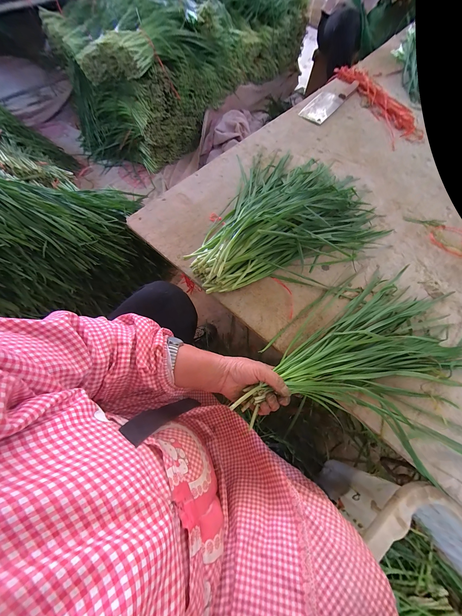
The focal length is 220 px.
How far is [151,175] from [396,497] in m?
1.39

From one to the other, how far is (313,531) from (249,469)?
4.61 inches

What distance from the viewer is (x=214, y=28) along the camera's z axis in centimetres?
81.9

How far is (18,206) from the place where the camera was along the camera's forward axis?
51.4 centimetres

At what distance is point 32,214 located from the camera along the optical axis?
522 millimetres

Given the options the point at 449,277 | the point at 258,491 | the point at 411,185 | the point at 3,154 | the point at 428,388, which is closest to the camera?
the point at 258,491

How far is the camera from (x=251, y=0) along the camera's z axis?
0.94 m

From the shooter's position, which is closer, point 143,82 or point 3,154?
point 3,154

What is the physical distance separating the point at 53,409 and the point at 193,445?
8.02 inches

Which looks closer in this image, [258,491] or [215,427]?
[258,491]

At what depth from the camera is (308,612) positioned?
227 millimetres

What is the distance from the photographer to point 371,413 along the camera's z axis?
37.1cm

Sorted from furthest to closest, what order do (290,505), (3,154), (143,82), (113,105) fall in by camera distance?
1. (113,105)
2. (143,82)
3. (3,154)
4. (290,505)

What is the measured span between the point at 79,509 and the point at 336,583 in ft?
0.95

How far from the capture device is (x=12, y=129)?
85.8cm

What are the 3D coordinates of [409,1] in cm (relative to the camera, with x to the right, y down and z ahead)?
(77.5, -132.9, 94.4)

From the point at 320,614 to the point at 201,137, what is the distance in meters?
1.52

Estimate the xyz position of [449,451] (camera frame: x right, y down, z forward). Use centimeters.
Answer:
(35.4, 23.2, 35.3)

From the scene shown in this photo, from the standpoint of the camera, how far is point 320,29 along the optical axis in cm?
106.9

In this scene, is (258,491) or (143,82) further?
(143,82)

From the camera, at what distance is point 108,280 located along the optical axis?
2.223 feet

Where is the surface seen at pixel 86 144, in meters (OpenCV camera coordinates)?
(-0.773, -0.872, 1.163)

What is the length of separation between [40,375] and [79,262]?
49.2 cm
